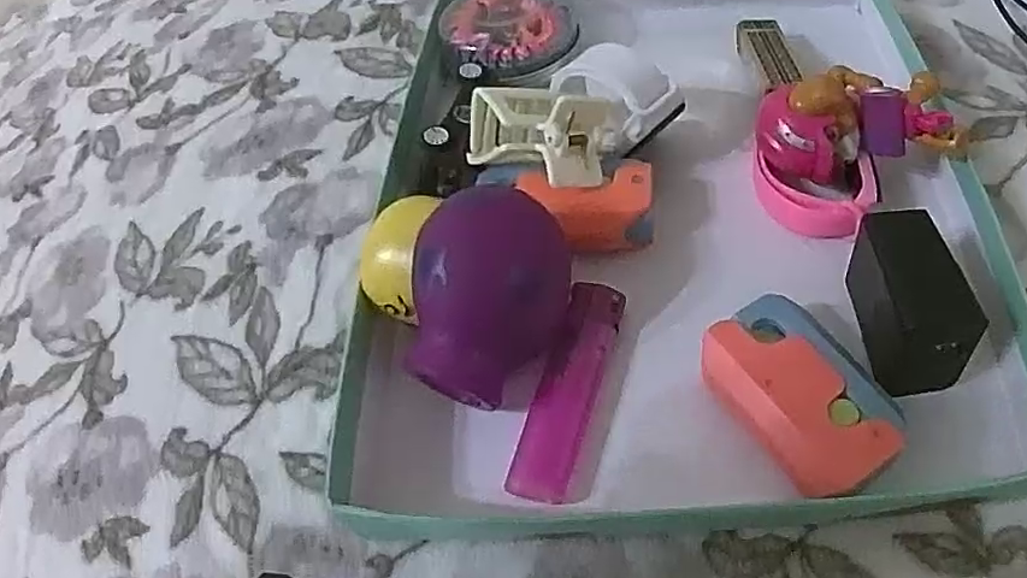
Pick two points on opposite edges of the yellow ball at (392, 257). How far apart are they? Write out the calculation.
Actual span: about 4.2 cm
Endpoints: (380, 312), (407, 196)
Span in the image = sqrt((407 - 380)^2 + (312 - 196)^2) = 119 px
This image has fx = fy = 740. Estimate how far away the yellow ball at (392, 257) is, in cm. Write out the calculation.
Distance = focal length * actual span / span in the image = 740 * 4.2 / 119 = 26.1 cm
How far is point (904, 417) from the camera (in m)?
0.24
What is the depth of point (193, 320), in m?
0.29
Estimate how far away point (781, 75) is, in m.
0.29
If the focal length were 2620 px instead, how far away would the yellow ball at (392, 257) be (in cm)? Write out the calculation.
Distance = focal length * actual span / span in the image = 2620 * 4.2 / 119 = 92.5 cm
